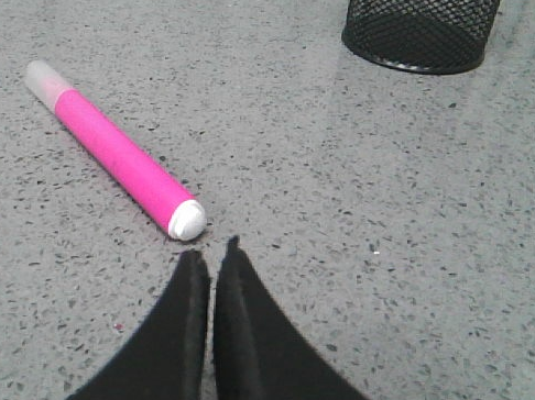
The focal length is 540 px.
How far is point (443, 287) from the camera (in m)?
0.17
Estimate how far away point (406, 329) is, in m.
0.16
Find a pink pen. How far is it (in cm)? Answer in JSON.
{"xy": [165, 200], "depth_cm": 18.4}
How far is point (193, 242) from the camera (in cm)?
18.8
